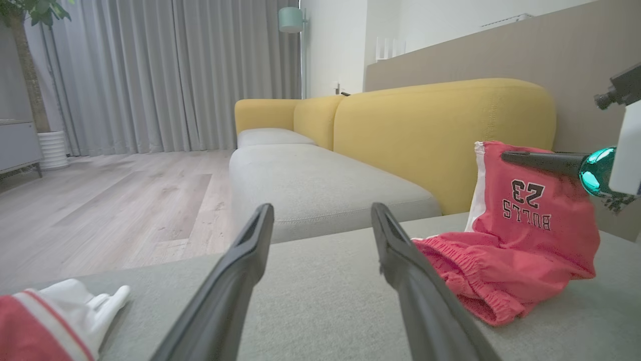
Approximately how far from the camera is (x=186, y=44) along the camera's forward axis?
2990mm

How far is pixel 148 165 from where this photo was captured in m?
2.521

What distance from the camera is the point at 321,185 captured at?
2.345ft

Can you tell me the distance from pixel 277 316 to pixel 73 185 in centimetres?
248.7

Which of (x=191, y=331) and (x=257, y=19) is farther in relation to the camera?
(x=257, y=19)

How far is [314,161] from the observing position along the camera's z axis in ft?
3.291

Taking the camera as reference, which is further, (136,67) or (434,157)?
(136,67)

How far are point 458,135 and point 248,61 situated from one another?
3.304 meters

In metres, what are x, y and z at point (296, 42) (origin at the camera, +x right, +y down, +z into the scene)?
(-0.331, -2.081, 3.386)

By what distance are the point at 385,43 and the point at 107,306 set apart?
80.96 inches

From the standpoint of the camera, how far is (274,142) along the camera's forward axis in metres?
1.726

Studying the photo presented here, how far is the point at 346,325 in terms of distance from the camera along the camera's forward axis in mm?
228

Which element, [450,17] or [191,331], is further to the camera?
[450,17]

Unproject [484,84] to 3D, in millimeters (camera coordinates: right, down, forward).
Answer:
(464, -303, 679)

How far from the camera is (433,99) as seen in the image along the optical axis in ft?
2.695

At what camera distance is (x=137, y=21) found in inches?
108.94

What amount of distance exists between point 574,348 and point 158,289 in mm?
427

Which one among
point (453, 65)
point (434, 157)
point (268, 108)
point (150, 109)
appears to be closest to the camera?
point (434, 157)

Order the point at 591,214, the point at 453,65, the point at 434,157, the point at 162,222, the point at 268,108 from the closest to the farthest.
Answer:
the point at 591,214
the point at 434,157
the point at 453,65
the point at 162,222
the point at 268,108

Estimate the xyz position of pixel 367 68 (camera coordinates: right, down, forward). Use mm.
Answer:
(348, -902, 1785)

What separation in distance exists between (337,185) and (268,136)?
1436 mm

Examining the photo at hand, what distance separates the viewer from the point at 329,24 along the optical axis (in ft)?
7.808

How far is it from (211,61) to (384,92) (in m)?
2.880
